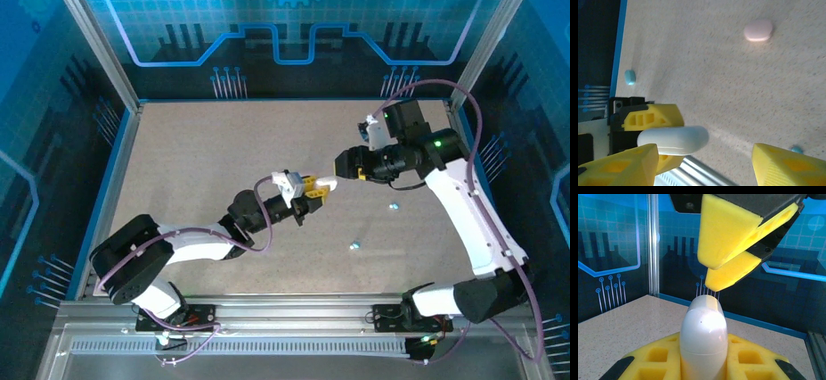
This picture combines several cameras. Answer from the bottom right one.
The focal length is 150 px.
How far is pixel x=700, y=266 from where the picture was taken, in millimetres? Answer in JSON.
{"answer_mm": 686}
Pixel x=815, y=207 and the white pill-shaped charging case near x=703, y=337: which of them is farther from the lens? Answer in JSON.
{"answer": "pixel x=815, y=207"}
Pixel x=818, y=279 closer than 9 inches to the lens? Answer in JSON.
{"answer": false}
